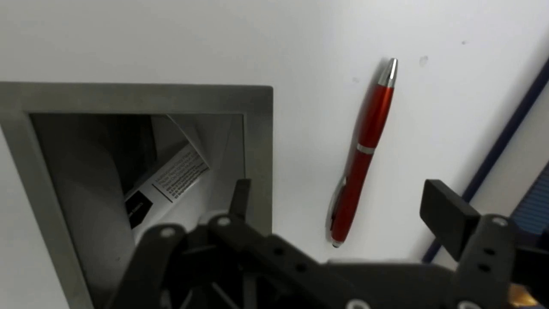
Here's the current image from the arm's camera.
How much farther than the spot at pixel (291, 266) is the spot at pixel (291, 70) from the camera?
9.9 cm

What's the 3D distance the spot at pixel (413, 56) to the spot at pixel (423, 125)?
4.5 cm

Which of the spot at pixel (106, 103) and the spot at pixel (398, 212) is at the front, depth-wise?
the spot at pixel (106, 103)

